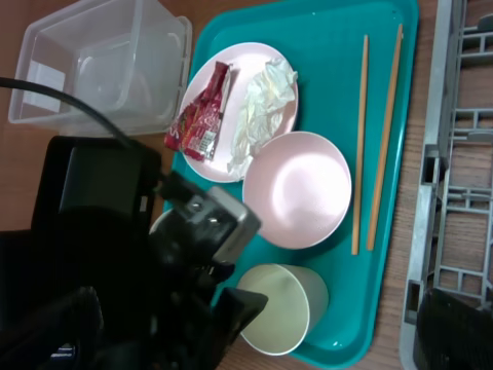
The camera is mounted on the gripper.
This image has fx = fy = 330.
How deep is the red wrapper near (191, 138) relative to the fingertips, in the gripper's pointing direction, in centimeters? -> Estimated 36.6 centimeters.
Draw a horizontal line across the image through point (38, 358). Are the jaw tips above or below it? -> The jaw tips appear above point (38, 358) in the image.
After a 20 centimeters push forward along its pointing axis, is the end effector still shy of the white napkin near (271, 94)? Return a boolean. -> true
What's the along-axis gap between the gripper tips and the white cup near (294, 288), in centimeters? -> Approximately 16.1 centimeters.
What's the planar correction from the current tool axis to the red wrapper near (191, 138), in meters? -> Move the gripper 0.093 meters left and 0.061 meters down.
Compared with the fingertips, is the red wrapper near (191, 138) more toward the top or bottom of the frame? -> The red wrapper near (191, 138) is closer to the top edge than the fingertips.
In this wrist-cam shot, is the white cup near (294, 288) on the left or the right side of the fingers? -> The answer is right.
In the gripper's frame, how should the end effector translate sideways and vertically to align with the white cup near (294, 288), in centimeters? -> To center the white cup near (294, 288) on the tool axis, the gripper moves 3.1 centimeters right and 13.8 centimeters down.
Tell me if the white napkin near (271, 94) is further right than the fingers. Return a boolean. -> true
